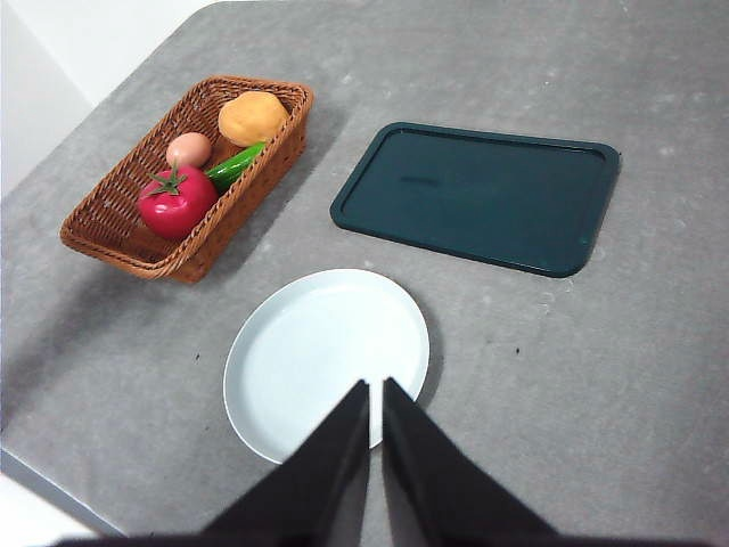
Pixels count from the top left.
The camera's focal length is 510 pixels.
The dark green tray seen at 478,194 is the target; the vertical direction the plate seen at 325,359 needs to travel in the image is up.
In the image, the dark green tray seen at 478,194 is, relative to the plate seen at 325,359, on the right.
